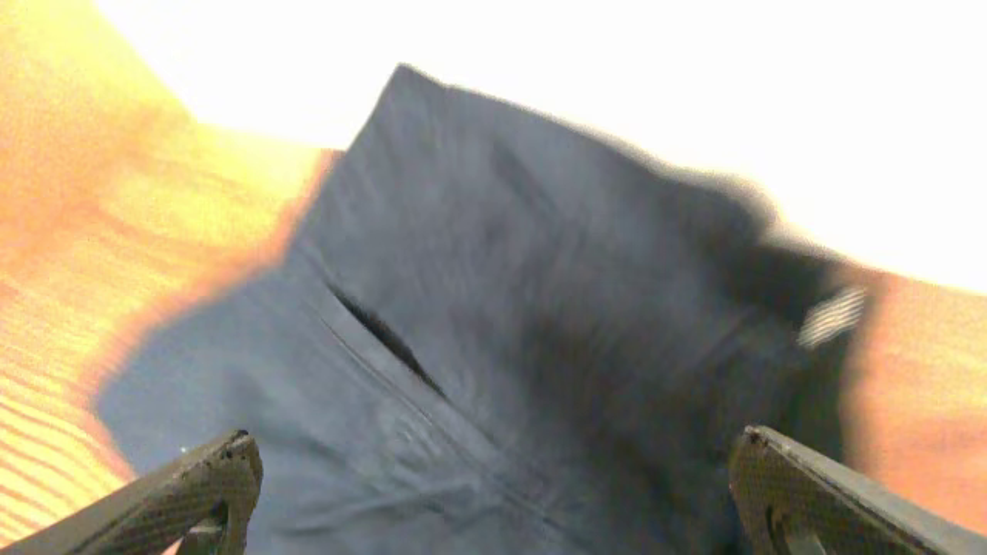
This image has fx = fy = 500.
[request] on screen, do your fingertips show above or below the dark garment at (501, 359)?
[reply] below
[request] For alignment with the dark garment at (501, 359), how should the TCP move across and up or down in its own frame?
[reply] right 3 mm, down 60 mm
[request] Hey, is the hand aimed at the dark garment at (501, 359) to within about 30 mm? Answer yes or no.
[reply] no
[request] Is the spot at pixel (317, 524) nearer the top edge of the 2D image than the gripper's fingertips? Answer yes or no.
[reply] no
